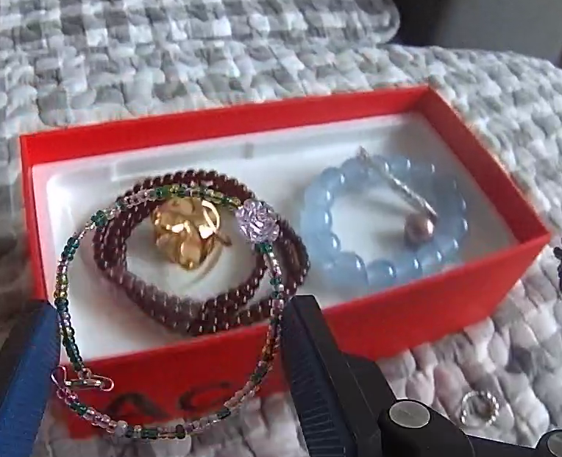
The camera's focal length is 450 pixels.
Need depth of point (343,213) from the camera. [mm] ~209mm
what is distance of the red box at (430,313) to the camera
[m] ~0.194m
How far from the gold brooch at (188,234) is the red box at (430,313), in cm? ~9.2cm
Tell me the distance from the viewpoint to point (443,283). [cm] ~17.5cm
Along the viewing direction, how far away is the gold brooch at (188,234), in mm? ~180mm
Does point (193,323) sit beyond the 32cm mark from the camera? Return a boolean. false
